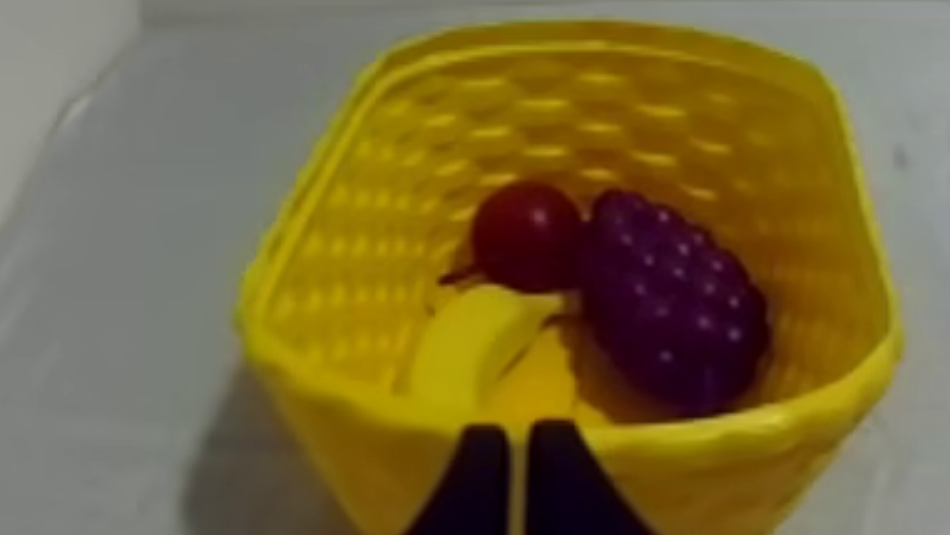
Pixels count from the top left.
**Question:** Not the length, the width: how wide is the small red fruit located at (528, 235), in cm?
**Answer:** about 4.3cm

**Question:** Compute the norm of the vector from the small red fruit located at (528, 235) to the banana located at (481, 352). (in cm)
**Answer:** about 5.6cm

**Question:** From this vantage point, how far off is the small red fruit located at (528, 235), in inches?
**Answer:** about 15.5in

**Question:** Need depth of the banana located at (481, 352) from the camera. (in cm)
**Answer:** about 36.5cm

